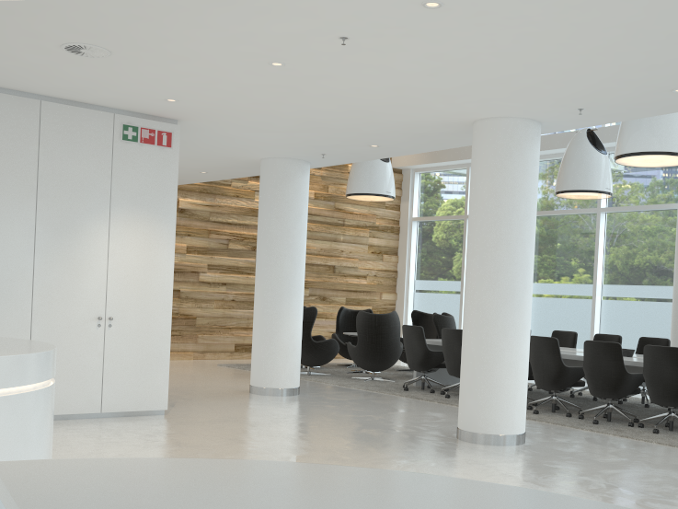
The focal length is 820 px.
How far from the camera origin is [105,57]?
6.51 m

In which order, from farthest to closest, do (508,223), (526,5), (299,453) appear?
(508,223) > (299,453) > (526,5)

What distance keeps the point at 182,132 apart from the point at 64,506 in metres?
8.44

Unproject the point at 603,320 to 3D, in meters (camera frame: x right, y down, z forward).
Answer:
(4.87, 1.22, 14.84)

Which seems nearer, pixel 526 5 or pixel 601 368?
pixel 526 5

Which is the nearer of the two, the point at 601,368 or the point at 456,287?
the point at 601,368

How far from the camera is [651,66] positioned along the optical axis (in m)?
5.92

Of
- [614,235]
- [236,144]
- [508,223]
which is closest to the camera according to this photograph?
[508,223]

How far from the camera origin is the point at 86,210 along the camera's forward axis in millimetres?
8139

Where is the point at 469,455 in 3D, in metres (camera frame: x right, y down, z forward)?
(1.15, 1.76, 7.03)

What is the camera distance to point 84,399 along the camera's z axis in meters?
8.07

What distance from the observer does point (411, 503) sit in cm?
134

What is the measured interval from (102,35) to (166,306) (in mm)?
3363

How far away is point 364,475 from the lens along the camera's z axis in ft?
5.07

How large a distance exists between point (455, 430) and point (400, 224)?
10.5 m

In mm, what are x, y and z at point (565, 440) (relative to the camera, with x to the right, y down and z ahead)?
(2279, 1869, 8039)

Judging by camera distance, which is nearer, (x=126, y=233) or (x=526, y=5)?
(x=526, y=5)

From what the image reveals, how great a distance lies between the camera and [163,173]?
861 centimetres

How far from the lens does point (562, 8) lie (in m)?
4.90

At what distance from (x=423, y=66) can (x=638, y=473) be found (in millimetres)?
3707

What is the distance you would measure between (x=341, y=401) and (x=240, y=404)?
1380mm

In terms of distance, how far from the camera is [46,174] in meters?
7.92

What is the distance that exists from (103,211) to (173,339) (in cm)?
737
